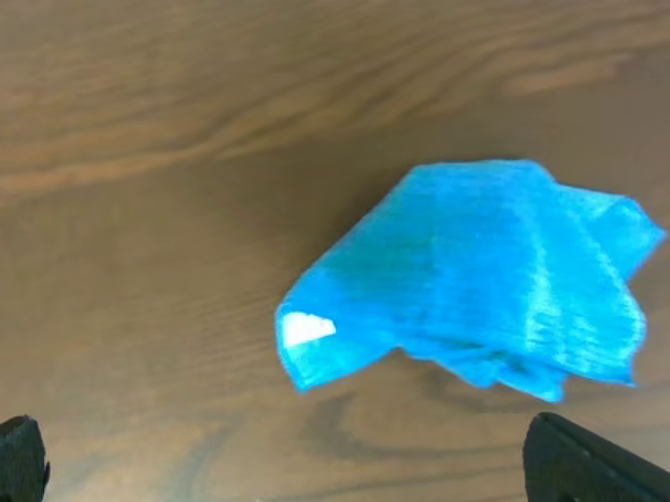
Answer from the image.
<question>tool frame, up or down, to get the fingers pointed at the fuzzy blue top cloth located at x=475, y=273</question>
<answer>Down.</answer>
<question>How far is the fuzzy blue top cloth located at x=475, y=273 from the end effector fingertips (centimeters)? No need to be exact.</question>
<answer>Roughly 25 cm.</answer>
